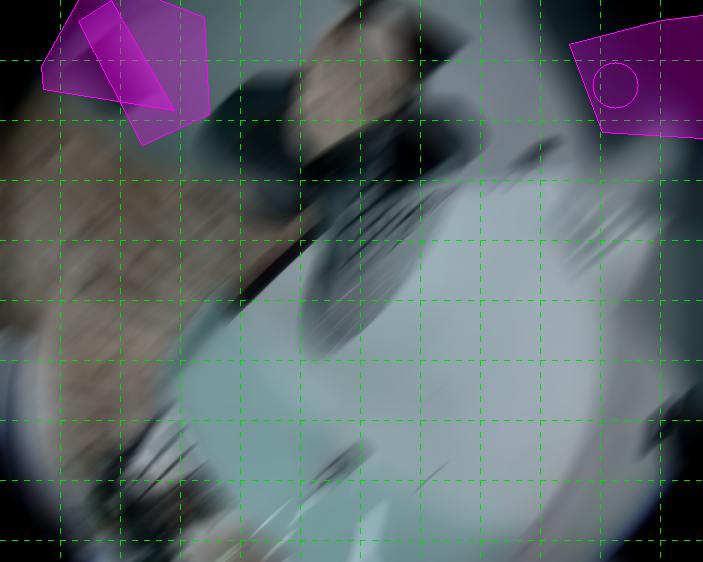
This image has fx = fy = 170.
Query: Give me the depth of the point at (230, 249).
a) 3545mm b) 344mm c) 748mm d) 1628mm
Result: c)
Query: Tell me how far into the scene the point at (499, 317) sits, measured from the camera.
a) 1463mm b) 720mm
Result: b)
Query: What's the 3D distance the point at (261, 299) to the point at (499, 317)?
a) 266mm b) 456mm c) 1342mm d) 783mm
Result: c)
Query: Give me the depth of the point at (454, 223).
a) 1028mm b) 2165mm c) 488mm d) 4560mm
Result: a)
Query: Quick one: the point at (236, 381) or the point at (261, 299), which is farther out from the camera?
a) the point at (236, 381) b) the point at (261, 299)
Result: b)
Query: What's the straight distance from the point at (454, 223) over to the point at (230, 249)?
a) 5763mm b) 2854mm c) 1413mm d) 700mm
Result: c)
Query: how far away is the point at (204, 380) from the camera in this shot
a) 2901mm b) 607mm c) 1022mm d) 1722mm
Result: b)
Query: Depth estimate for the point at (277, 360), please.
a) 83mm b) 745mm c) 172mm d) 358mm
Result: b)
